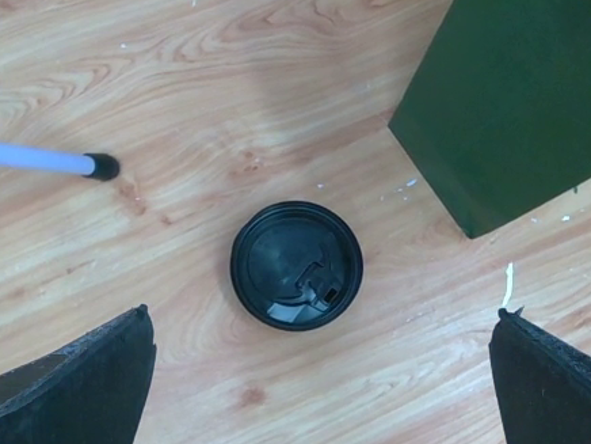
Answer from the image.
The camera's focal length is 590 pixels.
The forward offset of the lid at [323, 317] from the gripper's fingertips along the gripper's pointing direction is 143 mm.
